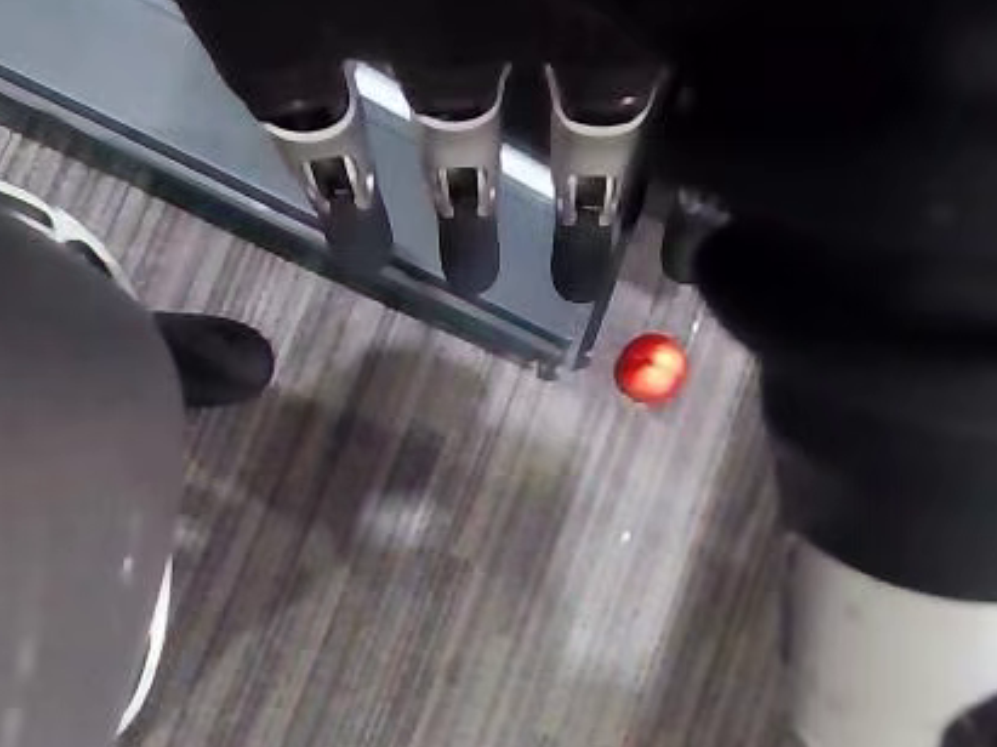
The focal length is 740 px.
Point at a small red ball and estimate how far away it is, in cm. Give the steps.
Location: (653, 365)
Endpoints: (636, 401), (668, 336)
Apparent size = sqrt((668 - 636)^2 + (401 - 336)^2) = 72 px
Actual size ≈ 6.0 cm
Depth = focal length * actual size / apparent size = 740 * 6.0 / 72 = 61.7 cm
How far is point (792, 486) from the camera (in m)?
0.090
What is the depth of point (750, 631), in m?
0.701
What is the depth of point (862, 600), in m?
0.088
